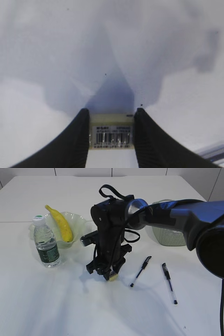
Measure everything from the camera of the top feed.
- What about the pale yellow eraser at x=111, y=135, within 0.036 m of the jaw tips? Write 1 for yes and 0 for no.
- 1
